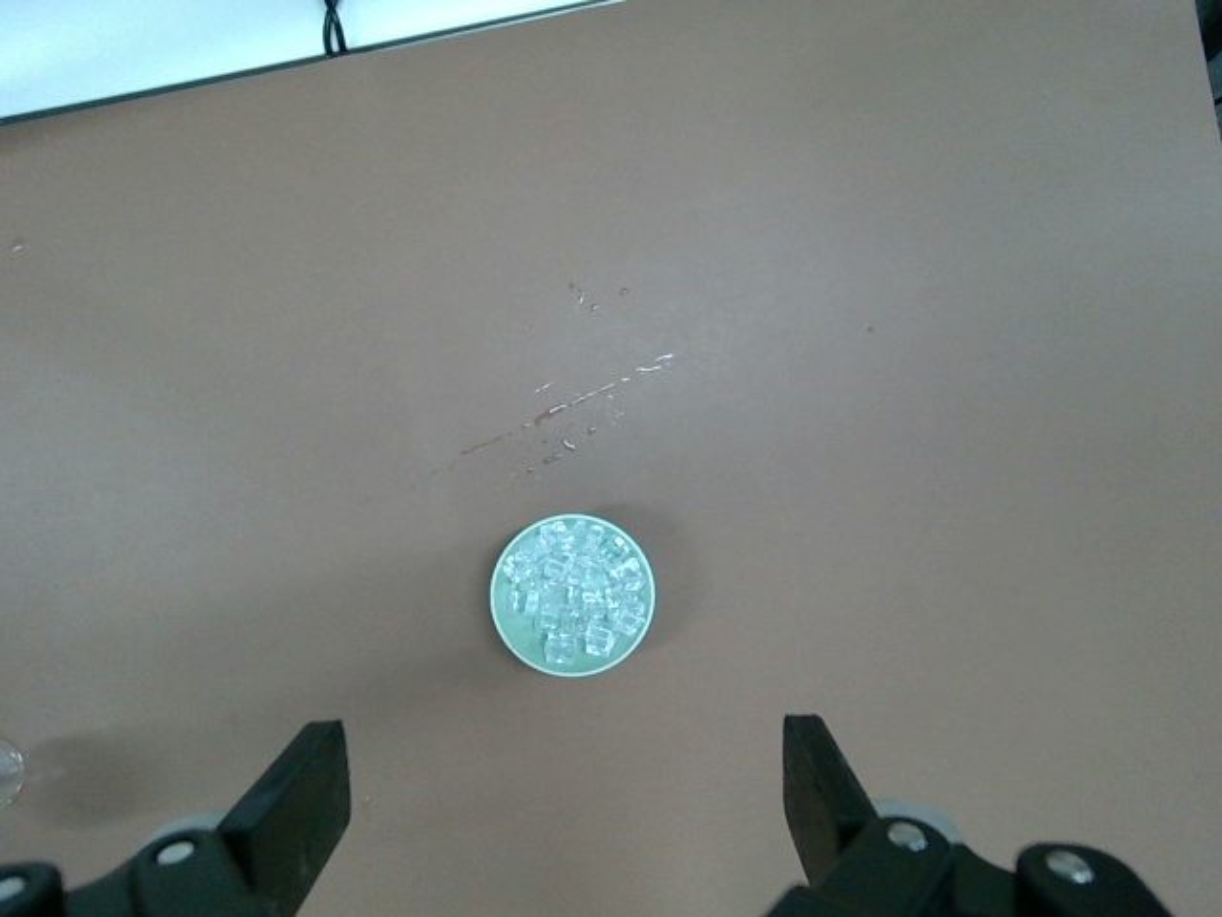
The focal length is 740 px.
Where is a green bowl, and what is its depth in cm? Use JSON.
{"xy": [516, 625], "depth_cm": 61.7}
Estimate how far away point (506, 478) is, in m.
0.65
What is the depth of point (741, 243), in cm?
65.0
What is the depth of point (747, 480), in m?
0.66
